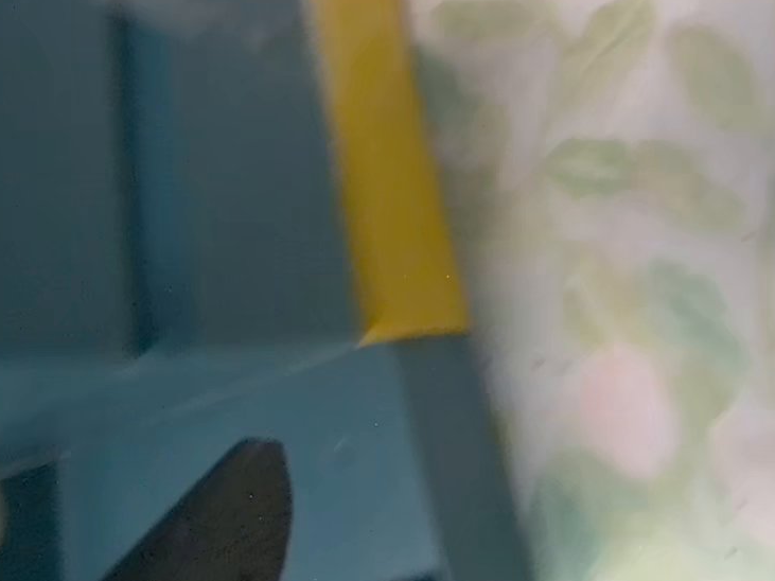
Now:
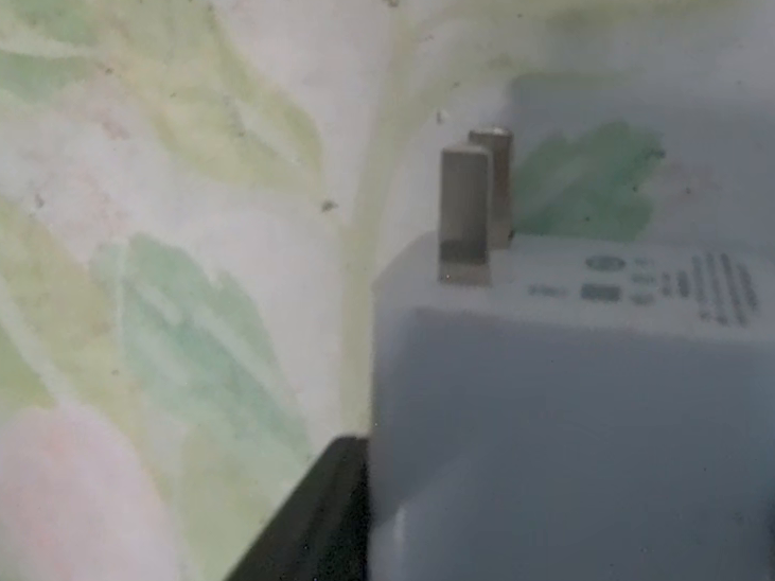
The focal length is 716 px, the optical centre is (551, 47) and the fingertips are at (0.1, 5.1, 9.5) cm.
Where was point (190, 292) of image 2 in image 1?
[681, 283]
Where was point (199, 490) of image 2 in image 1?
[688, 387]
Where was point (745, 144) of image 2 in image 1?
out of view
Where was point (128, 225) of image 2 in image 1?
[650, 253]
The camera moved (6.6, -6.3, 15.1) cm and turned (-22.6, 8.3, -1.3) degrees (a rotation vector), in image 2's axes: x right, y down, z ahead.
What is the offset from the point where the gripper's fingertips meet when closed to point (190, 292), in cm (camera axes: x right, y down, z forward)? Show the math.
In image 1: (681, 283)
Lens distortion: small
With the camera's turn undone = (681, 283) rotated by (22.6, -8.3, 1.3) degrees = (569, -8)
Shift in x = 569 − 190 = 379 px
Pixels from centre = 569 − 551 = 18 px
Depth = (focal length × move right − pixels from centre × move ahead) / shift = (716 × 6.6 − 18 × 15.1) / 379 = (4725.6 − 271.8) / 379 = 4453.8 / 379 = 11.8 cm
Right of the camera ≈ -6.0 cm
Down from the camera ≈ 3.8 cm
Offset = (right, down, depth) − fingertips = (-6.0, 3.8, 11.8) − (0.1, 5.1, 9.5) = (-6.1, -1.3, 2.3) cm
Between the fingers? no
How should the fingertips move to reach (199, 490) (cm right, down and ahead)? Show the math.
In image 1: (688, 387)
Lens distortion: small
With the camera's turn undone = (688, 387) rotated by (22.6, -8.3, 1.3) degrees = (570, 81)
Shift in y = 81 − 490 = -409 px
Pixels from centre = 81 − 47 = 34 px
Depth = (focal length × move down − pixels from centre × move ahead) / shift = (716 × (-6.3) − 34 × 15.1) / (-409) = (-4510.8 − 513.4) / (-409) = -5024.2 / (-409) = 12.3 cm
Right of the camera ≈ -6.1 cm
Down from the camera ≈ 7.1 cm
Offset = (right, down, depth) − fingertips = (-6.1, 7.1, 12.3) − (0.1, 5.1, 9.5) = (-6.2, 2.0, 2.8) cm
Between the fingers? no
